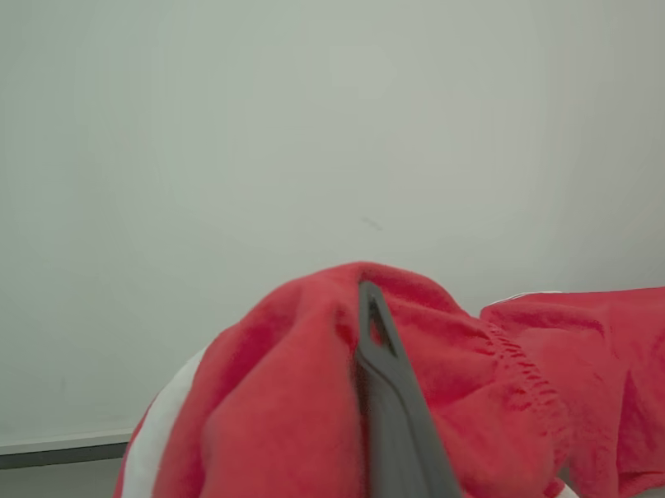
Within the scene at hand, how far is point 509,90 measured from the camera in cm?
60.2

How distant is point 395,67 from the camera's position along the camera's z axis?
599 mm

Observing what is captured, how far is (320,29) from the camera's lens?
58.7 cm

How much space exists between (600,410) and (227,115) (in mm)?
592

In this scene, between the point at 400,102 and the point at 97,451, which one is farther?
the point at 97,451

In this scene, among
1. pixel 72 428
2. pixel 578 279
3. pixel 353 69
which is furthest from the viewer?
pixel 72 428

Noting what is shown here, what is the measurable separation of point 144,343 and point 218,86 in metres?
0.47

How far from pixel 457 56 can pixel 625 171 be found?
1.101 feet

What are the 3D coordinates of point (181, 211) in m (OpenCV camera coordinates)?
(-0.244, -0.060, 0.673)

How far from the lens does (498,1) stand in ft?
1.86

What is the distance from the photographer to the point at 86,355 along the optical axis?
0.76m

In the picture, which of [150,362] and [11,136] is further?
[150,362]

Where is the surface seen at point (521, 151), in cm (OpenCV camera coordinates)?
(29.7, -15.4, 62.8)

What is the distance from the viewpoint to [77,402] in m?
0.79

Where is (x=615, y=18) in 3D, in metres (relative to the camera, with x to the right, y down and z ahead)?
(0.414, -0.340, 0.568)

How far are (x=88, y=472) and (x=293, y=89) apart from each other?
83.8 centimetres

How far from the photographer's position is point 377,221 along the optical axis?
669 mm

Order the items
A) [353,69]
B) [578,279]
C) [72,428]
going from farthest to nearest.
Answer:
[72,428] > [578,279] > [353,69]

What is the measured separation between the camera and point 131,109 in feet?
2.06

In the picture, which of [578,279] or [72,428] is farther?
[72,428]

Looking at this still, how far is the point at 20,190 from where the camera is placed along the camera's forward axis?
66.7 centimetres

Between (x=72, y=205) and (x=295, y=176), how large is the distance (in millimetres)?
364

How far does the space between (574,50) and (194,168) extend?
0.60 meters
